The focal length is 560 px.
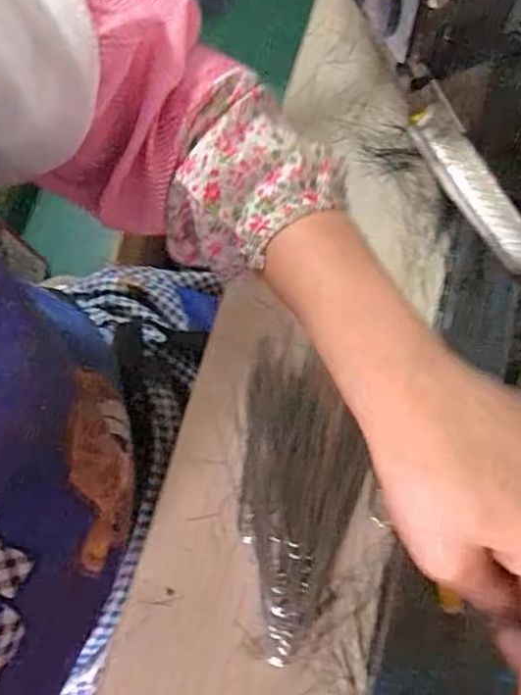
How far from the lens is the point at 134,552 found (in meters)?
0.395

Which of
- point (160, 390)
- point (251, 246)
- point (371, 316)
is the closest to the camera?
point (371, 316)

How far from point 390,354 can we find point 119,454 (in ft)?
0.585

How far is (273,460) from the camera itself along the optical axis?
0.387 m

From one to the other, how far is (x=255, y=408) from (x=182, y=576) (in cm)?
11.9

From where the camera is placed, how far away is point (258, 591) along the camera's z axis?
0.374 meters

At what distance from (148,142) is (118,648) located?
311mm

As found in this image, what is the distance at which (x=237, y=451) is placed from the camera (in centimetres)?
39.3

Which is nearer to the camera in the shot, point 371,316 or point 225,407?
point 371,316

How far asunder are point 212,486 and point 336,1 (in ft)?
1.351

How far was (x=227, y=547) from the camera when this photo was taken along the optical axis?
0.383 meters

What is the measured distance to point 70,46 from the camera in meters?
0.225

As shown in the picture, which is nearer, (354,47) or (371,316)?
(371,316)

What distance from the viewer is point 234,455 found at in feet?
1.290

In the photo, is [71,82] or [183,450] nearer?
[71,82]

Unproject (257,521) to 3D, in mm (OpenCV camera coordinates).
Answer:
(2, 115, 382)

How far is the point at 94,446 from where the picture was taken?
312 mm

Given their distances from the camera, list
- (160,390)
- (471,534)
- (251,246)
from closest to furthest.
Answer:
(471,534) < (251,246) < (160,390)

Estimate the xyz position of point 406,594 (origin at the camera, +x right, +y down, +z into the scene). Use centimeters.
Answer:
(10.0, 16.4, 36.7)

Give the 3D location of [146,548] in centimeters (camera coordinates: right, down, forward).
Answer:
(-7.1, 13.3, 39.2)

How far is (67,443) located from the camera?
0.296m

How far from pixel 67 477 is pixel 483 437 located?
0.199m

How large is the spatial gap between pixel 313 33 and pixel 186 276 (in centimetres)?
23.6
